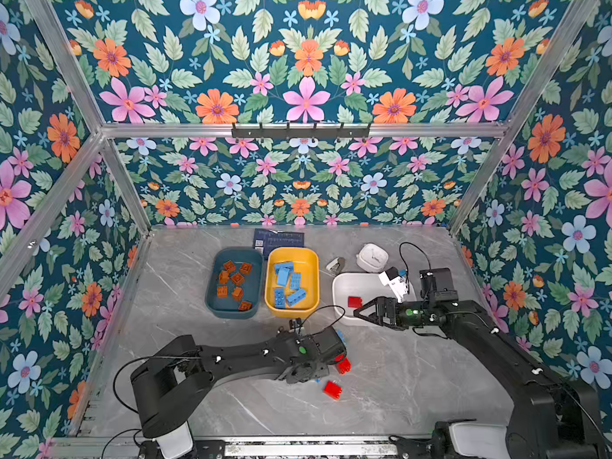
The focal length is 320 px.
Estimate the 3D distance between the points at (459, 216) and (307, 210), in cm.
55.7
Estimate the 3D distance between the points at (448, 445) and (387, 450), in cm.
15.5
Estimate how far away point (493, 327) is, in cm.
54.6
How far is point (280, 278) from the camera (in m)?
1.052
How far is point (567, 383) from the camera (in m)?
0.440
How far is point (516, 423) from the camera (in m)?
0.451
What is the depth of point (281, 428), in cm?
79.8
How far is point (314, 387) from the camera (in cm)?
85.6
